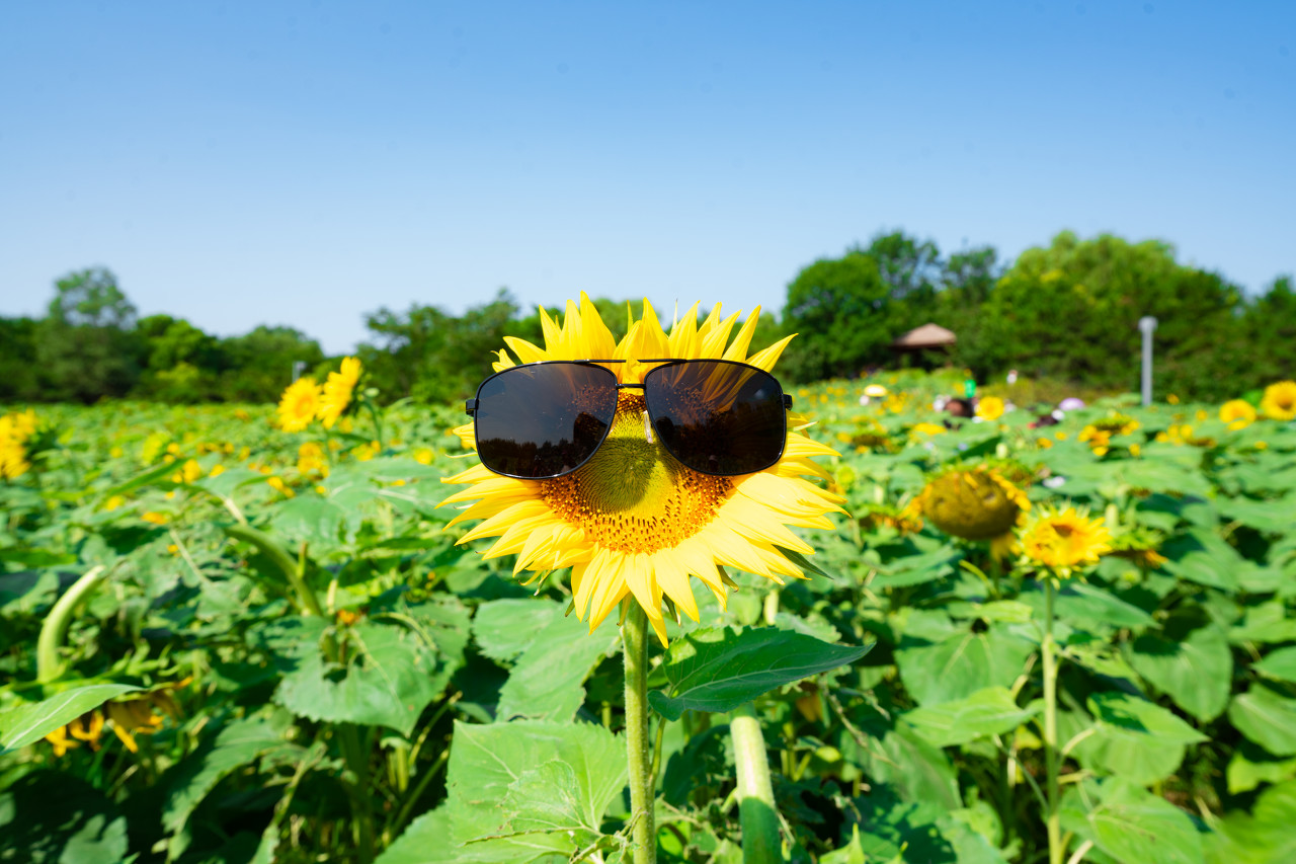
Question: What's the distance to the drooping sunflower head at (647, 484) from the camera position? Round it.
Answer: 0.35 meters

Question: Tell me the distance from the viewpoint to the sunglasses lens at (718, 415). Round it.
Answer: 0.34 meters

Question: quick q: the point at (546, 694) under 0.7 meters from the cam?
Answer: yes

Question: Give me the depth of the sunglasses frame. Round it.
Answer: 0.34 meters

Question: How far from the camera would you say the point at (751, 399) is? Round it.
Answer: 0.35 meters

